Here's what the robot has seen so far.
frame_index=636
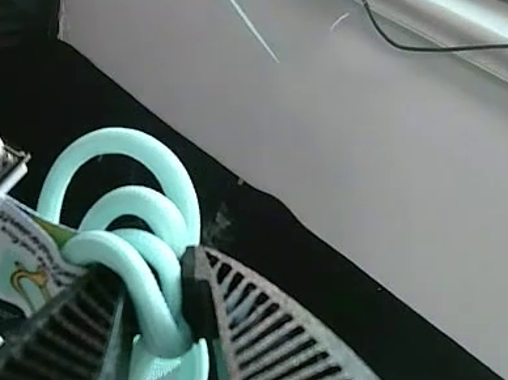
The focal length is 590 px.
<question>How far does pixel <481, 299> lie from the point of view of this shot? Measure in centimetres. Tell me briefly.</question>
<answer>49.5 cm.</answer>
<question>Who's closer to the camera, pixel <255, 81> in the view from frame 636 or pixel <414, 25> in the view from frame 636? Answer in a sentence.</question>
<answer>Pixel <414, 25> in the view from frame 636 is closest.</answer>
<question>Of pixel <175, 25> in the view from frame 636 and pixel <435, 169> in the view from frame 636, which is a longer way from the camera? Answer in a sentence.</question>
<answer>Pixel <175, 25> in the view from frame 636 is deeper.</answer>
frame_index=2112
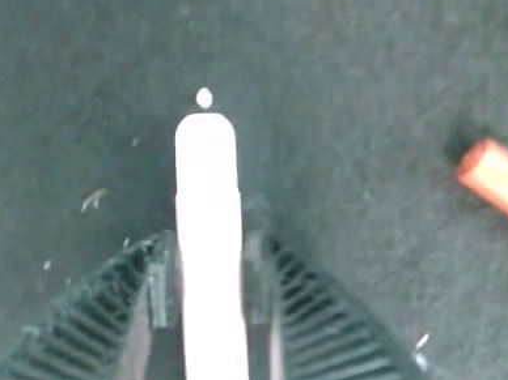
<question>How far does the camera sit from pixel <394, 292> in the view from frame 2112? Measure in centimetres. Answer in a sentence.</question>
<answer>It's roughly 12.8 cm from the lens.</answer>
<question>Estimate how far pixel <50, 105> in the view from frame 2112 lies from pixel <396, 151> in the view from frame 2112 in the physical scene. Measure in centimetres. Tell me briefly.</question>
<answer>Best guess: 7.3 cm.</answer>
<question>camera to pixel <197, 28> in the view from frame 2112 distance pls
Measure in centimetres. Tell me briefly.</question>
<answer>Roughly 12.0 cm from the viewpoint.</answer>
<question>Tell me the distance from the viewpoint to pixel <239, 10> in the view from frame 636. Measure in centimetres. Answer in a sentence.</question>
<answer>It's 52.6 cm away.</answer>
